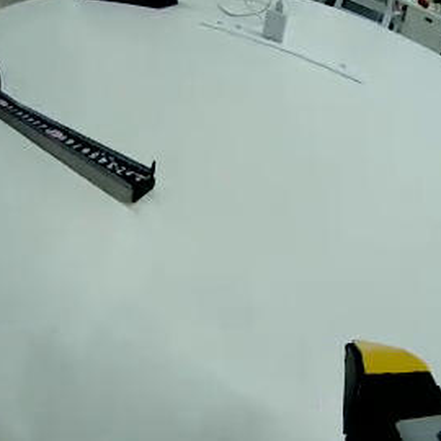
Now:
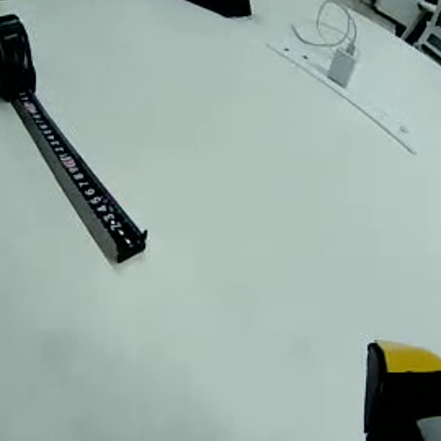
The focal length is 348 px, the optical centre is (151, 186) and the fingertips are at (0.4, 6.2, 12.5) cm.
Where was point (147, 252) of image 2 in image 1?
[158, 188]
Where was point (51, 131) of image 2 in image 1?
[28, 115]
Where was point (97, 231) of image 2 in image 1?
[101, 180]
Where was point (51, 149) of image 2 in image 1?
[33, 129]
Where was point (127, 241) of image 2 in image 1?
[137, 179]
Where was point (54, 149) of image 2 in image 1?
[36, 128]
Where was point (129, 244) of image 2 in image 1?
[140, 181]
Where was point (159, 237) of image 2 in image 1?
[162, 176]
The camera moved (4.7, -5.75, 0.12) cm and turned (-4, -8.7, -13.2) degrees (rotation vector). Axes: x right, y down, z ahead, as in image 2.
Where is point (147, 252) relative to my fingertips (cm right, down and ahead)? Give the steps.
In image 1: (158, 188)
Lens distortion: small
Without the rotation = (158, 188) rotated by (4, 8.7, 13.2) degrees = (213, 171)
Disparity in y = 171 - 252 = -81 px
Pixels from centre = 171 - 186 = -15 px
Depth = (focal length * move down - pixels from centre * move ahead) / disparity = (348 * (-5.75) - (-15) * 0.12) / (-81) = (-2001 - (-1.8)) / (-81) = -1999.2 / (-81) = 24.7 cm
Right of the camera = (x - centre x) * depth / focal length = (147 - 151) * 24.7 / 348 = -0.3 cm
Down from the camera = (y - centre y) * depth / focal length = (252 - 186) * 24.7 / 348 = 4.7 cm
From the fingertips = (right, down, depth) - fingertips = (-0.3, 4.7, 24.7) - (0.4, 6.2, 12.5) = (-0.7, -1.5, 12.2) cm
Between the fingers? no
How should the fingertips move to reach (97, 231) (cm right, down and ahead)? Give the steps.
In image 1: (101, 180)
Lens distortion: small
Without the rotation = (101, 180) rotated by (4, 8.7, 13.2) degrees = (159, 151)
Disparity in y = 151 - 231 = -80 px
Pixels from centre = 151 - 186 = -35 px
Depth = (focal length * move down - pixels from centre * move ahead) / disparity = (348 * (-5.75) - (-35) * 0.12) / (-80) = (-2001 - (-4.2)) / (-80) = -1996.8 / (-80) = 25.0 cm
Right of the camera = (x - centre x) * depth / focal length = (97 - 151) * 25.0 / 348 = -3.9 cm
Down from the camera = (y - centre y) * depth / focal length = (231 - 186) * 25.0 / 348 = 3.2 cm
From the fingertips = (right, down, depth) - fingertips = (-3.9, 3.2, 25.0) - (0.4, 6.2, 12.5) = (-4.3, -3.0, 12.5) cm
Between the fingers? no
